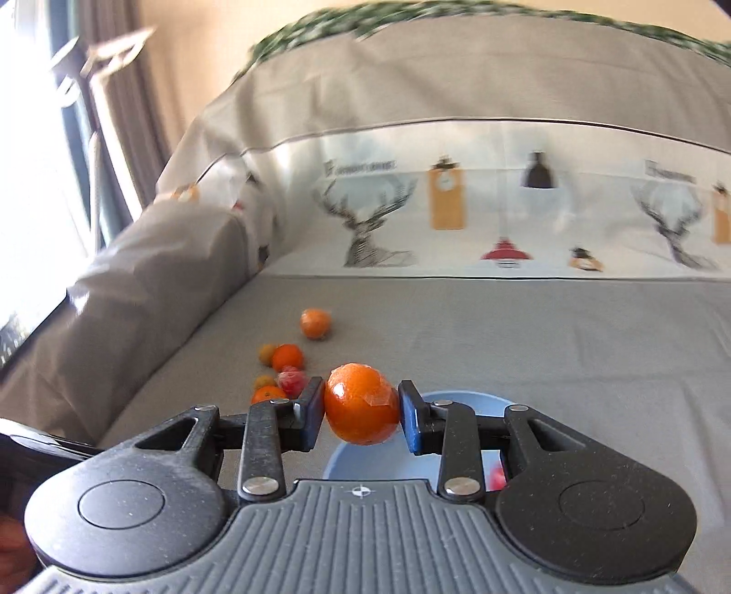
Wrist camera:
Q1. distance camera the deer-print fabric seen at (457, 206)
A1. Looks like 21.9 inches.

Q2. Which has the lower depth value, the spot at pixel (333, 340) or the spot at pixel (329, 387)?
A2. The closer one is the spot at pixel (329, 387).

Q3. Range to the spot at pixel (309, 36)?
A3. About 21.1 inches from the camera.

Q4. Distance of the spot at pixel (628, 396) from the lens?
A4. 10.4 inches or so.

